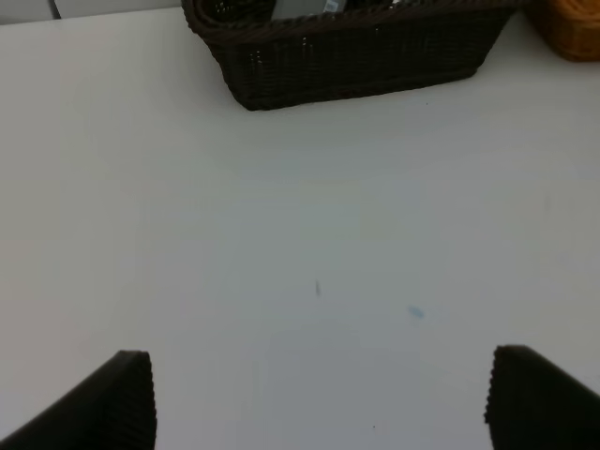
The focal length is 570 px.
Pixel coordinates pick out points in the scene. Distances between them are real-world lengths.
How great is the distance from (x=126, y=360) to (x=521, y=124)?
525 mm

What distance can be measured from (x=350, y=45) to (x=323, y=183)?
0.12 metres

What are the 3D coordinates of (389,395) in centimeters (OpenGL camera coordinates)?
(5.7, -11.3, -38.7)

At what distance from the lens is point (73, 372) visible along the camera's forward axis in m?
0.40

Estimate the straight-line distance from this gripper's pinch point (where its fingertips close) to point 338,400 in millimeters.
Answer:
275

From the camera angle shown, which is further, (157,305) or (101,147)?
(101,147)

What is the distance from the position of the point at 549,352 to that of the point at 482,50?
28.8 centimetres

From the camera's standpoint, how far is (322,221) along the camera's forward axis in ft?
1.58

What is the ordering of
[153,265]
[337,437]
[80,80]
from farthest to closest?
[80,80], [153,265], [337,437]

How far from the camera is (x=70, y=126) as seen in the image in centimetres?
55.5

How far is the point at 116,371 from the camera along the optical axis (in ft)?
0.35

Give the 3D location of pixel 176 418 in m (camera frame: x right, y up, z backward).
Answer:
(-0.084, -0.125, -0.377)

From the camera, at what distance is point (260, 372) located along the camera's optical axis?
397 millimetres

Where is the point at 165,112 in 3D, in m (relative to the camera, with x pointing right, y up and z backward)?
(-0.139, 0.116, -0.569)

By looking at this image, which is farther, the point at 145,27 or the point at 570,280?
the point at 145,27

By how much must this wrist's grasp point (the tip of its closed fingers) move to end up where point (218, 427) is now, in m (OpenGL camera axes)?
(-0.060, -0.100, -0.250)

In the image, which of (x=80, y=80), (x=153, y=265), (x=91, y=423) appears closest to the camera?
(x=91, y=423)

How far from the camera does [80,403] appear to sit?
96 mm

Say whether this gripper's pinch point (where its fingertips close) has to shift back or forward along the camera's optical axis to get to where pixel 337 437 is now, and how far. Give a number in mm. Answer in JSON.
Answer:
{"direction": "forward", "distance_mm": 245}

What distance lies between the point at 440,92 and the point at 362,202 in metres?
0.17

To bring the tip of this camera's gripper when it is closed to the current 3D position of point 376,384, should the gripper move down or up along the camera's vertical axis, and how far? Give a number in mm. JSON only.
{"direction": "down", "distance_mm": 77}

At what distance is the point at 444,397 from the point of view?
0.39m

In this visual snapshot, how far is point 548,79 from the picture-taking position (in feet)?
1.98

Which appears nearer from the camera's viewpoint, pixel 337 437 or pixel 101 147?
pixel 337 437

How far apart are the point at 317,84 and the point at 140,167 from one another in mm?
182

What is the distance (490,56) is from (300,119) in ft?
0.77

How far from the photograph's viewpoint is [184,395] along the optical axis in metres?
0.39
